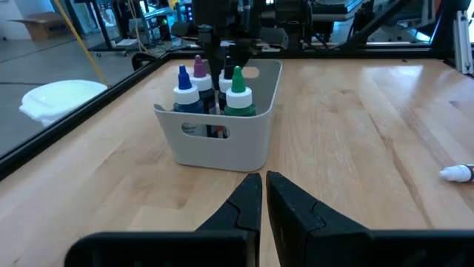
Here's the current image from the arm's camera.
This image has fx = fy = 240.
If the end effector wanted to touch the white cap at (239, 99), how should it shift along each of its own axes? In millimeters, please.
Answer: Left: 10 mm, up: 7 mm and forward: 144 mm.
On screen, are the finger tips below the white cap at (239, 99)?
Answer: Yes.
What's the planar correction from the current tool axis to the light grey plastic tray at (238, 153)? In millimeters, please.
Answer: Left: 12 mm and down: 56 mm.
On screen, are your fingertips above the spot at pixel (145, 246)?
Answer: Yes.
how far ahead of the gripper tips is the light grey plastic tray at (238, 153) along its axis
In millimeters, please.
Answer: 153 mm.
